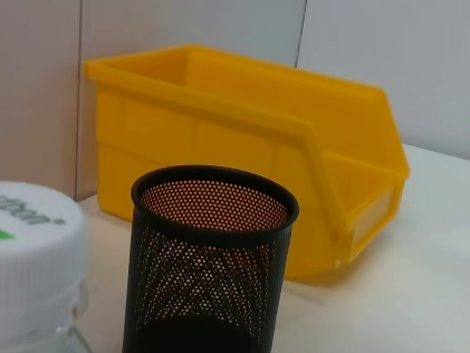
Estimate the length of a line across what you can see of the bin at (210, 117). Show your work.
Real span: about 23.5 cm
Edges: (97, 127), (399, 199)
Span in the image = sqrt((399 - 97)^2 + (199 - 127)^2) = 310 px
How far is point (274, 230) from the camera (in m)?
0.309
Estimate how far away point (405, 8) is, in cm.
79.2
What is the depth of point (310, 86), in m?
0.549
